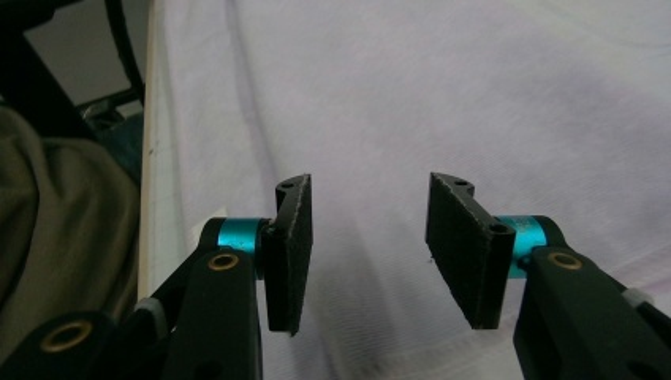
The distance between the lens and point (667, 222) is 128 millimetres.
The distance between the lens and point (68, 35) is 1659 millimetres.
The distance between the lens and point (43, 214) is 245 millimetres.
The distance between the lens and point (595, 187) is 140 millimetres.
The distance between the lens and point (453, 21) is 224 millimetres.
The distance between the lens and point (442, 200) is 93 millimetres.
